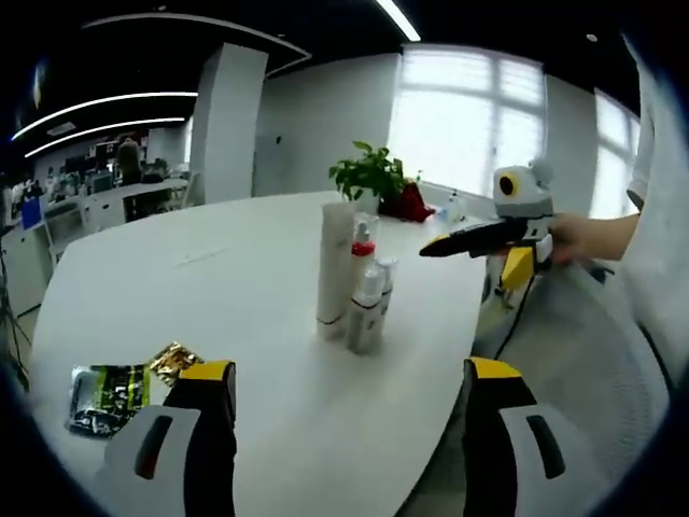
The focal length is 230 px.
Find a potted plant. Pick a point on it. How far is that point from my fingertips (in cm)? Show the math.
Where the fingertips would meet: at (345, 346), depth ≈ 12.4 cm
Potted plant: at (369, 180), depth ≈ 98.9 cm
Ahead = object depth - fingertip depth = 98.9 - 12.4 = 86.5 cm
Right of the fingertips ≈ 9.2 cm
Down from the fingertips ≈ -40.3 cm
Straight-line distance = √(ahead² + right² + down²) = √(86.5² + 9.2² + (-40.3)²) = 95.9 cm
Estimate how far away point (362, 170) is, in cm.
100.0
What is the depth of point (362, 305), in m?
0.260
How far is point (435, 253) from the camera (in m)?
0.284
